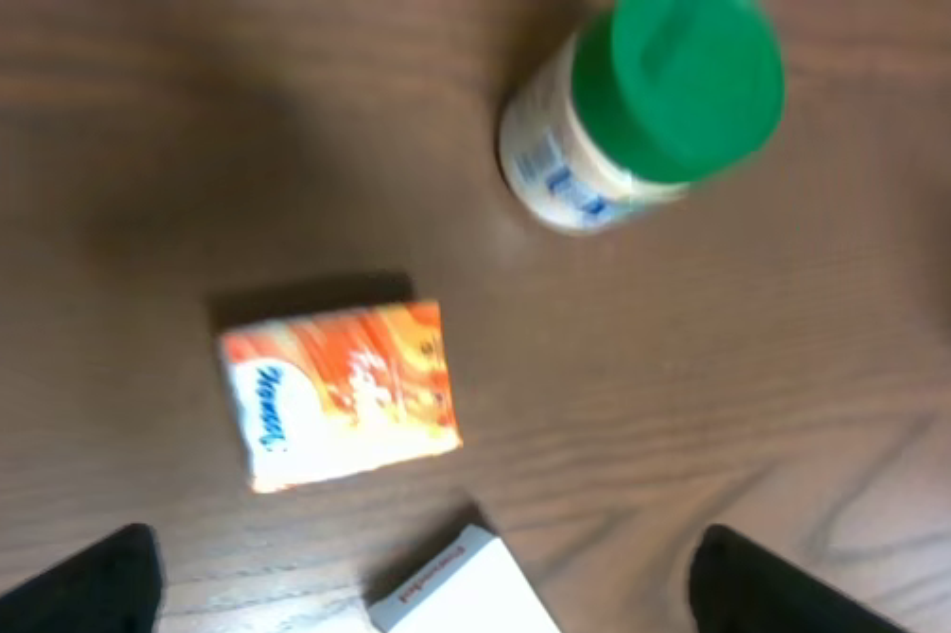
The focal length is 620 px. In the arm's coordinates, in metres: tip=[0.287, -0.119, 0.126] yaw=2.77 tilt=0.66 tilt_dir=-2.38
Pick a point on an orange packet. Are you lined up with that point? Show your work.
Orange packet: pixel (339, 380)
Going straight down, the gripper lands at: (312, 487)
Gap right in the picture: about 0.006 m
Gap up in the picture: about 0.034 m
Picture right, in the arm's axes = (cos(yaw), sin(yaw)) = (cos(2.77), sin(2.77)) = (-0.932, 0.363)
Picture up, in the arm's axes = (-sin(yaw), cos(yaw)) = (-0.363, -0.932)
Move = gap right * picture right + gap up * picture up = 0.006 * (-0.932, 0.363) + 0.034 * (-0.363, -0.932) = (-0.018, -0.030) m
New position = tip + move = (0.287, -0.119) + (-0.018, -0.030) = (0.269, -0.149) m
Length of the move = sqrt((-0.018)^2 + (-0.030)^2) = 0.035 m
Lined up (within 0.02 m)? 0.035 >= 0.02, so no
